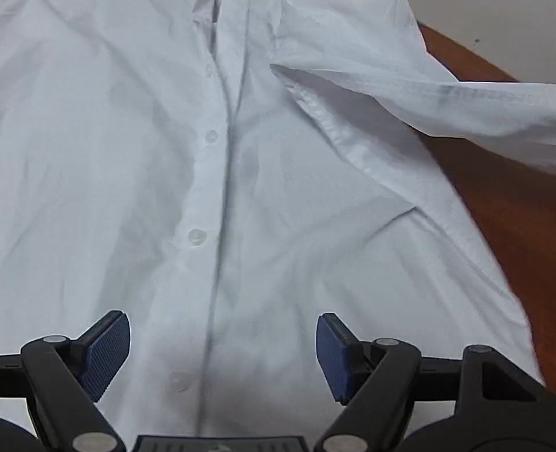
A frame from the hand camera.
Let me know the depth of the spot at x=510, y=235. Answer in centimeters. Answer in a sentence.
The spot at x=510, y=235 appears at a camera distance of 35.6 centimeters.
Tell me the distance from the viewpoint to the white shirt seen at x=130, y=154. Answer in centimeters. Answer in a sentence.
From the lens, the white shirt seen at x=130, y=154 is about 28.6 centimeters away.
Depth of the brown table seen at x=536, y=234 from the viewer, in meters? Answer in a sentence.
The z-distance from the camera to the brown table seen at x=536, y=234 is 0.370 meters.
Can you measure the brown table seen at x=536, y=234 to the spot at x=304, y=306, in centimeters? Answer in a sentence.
In the real scene, the brown table seen at x=536, y=234 and the spot at x=304, y=306 are separated by 27.0 centimeters, point to point.
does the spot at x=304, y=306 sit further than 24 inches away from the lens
no
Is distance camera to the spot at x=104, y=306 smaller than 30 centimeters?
yes
